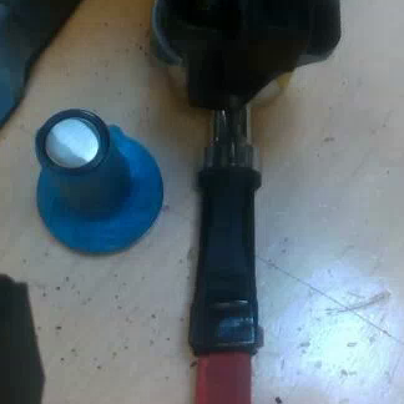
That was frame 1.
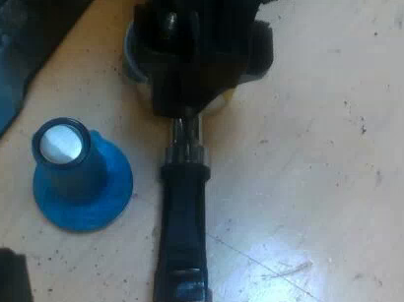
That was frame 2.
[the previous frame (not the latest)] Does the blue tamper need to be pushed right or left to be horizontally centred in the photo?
right
